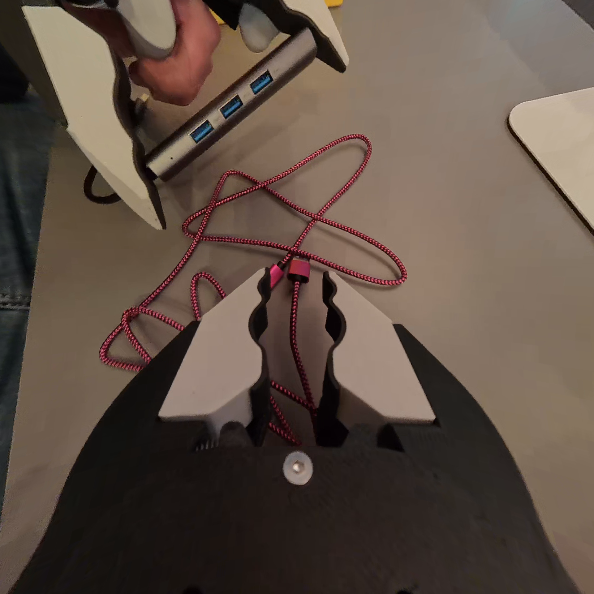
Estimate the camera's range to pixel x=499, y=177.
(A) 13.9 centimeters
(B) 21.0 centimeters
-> (B) 21.0 centimeters
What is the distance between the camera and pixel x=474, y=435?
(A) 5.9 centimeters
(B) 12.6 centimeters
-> (A) 5.9 centimeters
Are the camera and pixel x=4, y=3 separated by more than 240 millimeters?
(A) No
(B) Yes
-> (A) No
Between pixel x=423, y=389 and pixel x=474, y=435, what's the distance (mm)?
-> 14 millimeters
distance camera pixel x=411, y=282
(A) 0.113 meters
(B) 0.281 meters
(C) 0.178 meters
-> (C) 0.178 meters
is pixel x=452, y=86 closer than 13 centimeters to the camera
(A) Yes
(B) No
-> (B) No
